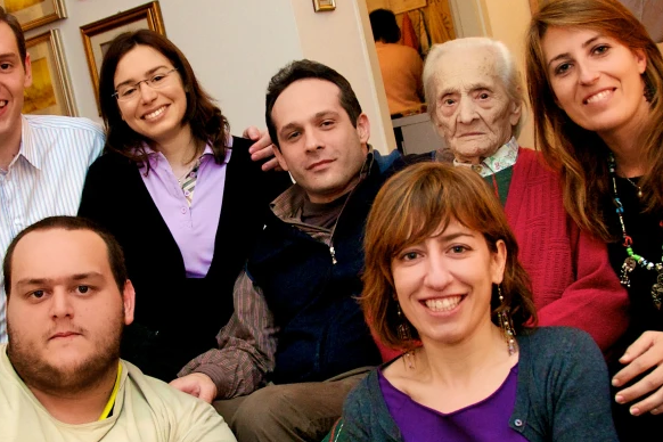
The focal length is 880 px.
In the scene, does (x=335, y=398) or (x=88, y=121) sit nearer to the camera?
(x=335, y=398)

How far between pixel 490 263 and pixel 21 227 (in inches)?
58.6

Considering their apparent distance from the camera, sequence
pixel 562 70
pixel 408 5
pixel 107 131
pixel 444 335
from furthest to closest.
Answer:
pixel 408 5
pixel 107 131
pixel 562 70
pixel 444 335

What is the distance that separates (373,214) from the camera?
168 cm

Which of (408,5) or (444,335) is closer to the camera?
(444,335)

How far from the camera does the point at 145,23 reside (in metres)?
3.77

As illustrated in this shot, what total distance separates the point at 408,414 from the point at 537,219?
619 millimetres

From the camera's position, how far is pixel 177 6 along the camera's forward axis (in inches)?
145

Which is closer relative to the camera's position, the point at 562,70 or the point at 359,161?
the point at 562,70

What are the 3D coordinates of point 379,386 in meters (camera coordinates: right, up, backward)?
(0.09, -0.32, -1.69)

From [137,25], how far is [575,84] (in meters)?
2.40

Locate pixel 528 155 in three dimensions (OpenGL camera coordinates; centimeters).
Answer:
(47, 16, -214)

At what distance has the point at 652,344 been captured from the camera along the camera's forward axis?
160cm

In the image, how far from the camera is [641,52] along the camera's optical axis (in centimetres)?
190

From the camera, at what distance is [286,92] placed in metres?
2.36

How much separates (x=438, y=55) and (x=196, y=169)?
808 mm

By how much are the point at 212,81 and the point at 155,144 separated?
1064 millimetres

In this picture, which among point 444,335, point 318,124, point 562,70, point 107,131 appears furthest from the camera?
point 107,131

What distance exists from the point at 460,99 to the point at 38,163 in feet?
4.15

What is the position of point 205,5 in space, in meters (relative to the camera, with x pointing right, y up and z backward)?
(-0.52, 0.88, -3.60)

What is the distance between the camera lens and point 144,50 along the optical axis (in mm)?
2616

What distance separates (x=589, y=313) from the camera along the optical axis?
6.05 ft

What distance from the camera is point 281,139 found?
2.34m
